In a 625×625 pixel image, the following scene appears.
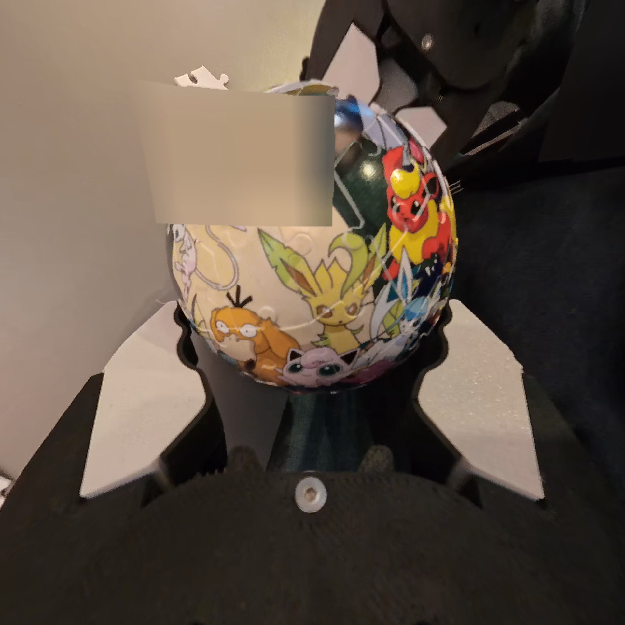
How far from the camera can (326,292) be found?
75 mm

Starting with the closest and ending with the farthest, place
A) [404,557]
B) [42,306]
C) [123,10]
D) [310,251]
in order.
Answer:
[404,557] → [310,251] → [42,306] → [123,10]

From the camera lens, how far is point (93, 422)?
66 millimetres

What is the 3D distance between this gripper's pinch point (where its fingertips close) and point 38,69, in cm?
19.4

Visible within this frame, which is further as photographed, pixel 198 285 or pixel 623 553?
pixel 198 285

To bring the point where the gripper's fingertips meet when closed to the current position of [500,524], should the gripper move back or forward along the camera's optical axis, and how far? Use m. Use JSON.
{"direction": "back", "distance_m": 0.094}

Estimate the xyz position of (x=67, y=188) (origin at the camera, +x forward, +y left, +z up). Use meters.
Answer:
(0.145, 0.135, 0.069)

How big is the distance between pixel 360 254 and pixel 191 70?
21.1 cm

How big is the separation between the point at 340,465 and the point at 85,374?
18.7cm

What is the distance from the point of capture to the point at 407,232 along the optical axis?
0.078 metres

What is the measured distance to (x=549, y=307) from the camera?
0.142 m

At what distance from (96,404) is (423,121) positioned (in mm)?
184

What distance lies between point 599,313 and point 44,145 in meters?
0.303

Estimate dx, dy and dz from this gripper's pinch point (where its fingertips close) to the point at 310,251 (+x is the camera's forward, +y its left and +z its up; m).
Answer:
(-0.070, 0.001, 0.006)

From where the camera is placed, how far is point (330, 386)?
9.7cm

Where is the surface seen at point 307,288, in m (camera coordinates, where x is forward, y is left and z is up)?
(0.075, 0.001, 0.007)

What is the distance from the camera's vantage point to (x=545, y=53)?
0.187 metres

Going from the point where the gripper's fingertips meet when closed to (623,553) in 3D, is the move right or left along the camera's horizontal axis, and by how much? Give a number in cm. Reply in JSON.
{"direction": "right", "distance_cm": 5.3}

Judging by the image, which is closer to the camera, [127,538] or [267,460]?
[127,538]

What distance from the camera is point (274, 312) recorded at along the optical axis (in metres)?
0.077

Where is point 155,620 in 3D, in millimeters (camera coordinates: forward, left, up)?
(36, 22, -43)

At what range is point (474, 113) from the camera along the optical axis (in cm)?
13.9

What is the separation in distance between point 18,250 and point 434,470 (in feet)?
0.672

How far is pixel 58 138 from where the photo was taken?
145 millimetres

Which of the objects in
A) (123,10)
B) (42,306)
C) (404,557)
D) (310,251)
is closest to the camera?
(404,557)

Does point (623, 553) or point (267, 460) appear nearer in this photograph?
point (623, 553)

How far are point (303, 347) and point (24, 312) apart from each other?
0.496 feet
